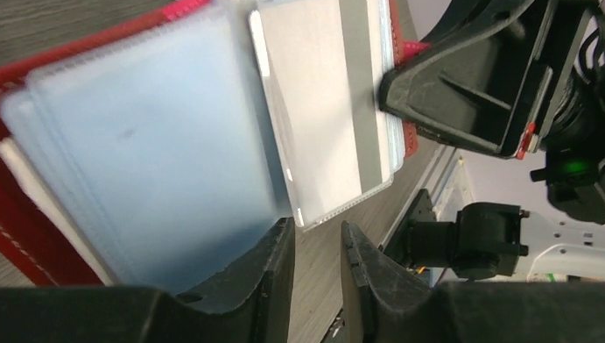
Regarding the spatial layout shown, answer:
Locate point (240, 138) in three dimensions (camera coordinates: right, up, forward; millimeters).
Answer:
(-19, 10, 119)

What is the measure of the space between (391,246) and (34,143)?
1.503 ft

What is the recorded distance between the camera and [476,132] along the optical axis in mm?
190

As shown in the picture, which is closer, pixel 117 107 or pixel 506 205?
pixel 117 107

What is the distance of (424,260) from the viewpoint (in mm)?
493

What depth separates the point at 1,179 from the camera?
81 mm

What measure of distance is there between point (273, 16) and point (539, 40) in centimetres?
14.6

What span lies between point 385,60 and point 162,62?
0.307 ft

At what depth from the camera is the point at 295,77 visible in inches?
5.13

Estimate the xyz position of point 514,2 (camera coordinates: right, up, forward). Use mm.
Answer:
(102, 81, 177)

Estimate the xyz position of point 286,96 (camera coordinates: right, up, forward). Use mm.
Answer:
(-5, 25, 130)

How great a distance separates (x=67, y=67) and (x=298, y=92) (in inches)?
2.83

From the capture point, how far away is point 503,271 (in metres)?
0.42

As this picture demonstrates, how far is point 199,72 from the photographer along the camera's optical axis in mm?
102

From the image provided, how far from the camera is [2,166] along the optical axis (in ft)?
0.26

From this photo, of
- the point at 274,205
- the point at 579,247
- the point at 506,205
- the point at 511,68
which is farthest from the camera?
the point at 506,205

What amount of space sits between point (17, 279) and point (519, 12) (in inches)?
11.00

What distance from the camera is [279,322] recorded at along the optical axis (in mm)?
97

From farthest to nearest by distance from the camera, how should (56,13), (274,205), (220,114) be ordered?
(56,13) → (274,205) → (220,114)

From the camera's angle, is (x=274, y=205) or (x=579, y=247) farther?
(x=579, y=247)

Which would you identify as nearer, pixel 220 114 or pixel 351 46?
pixel 220 114

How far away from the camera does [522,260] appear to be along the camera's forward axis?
0.41m

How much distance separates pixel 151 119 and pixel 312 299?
0.31 meters
